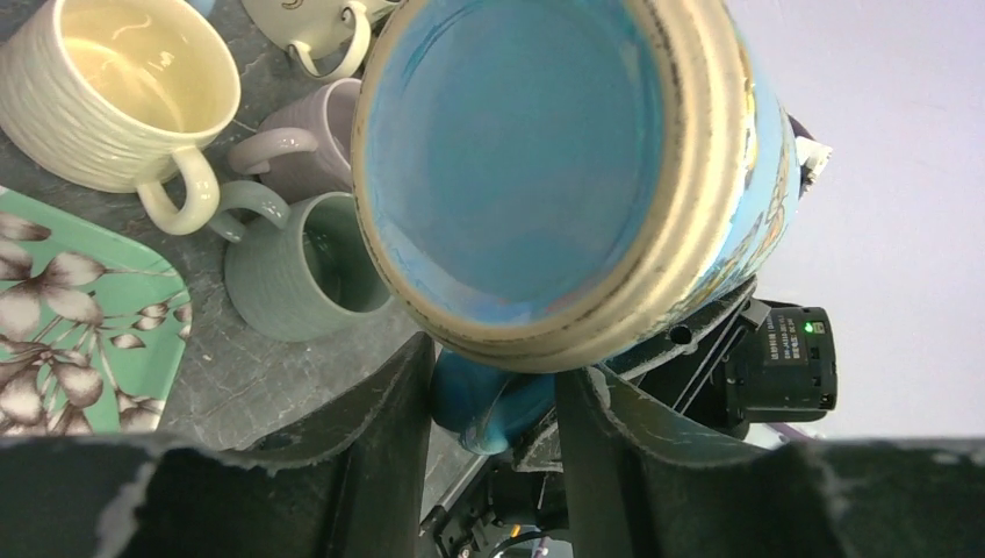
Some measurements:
**Question:** If the cream mug seen at (121, 76) tows the pale mug seen at (295, 151) behind it, which way is the pair heading in the image, left or right?
**Answer:** left

**Question:** If this image were spun half a turn, would the gripper appear left of the pale mug seen at (295, 151)?
**Answer:** yes

